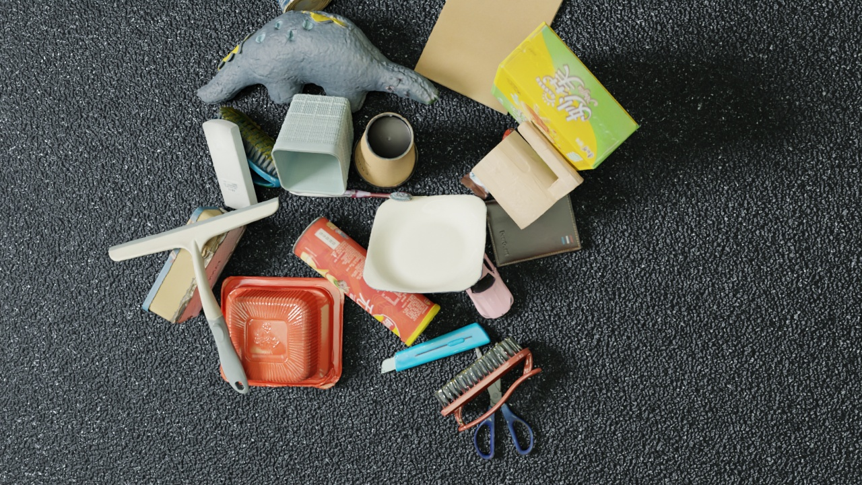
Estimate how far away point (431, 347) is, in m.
0.885
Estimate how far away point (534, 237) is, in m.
0.862
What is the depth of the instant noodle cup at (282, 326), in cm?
88.8
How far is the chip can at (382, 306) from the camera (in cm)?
87.3
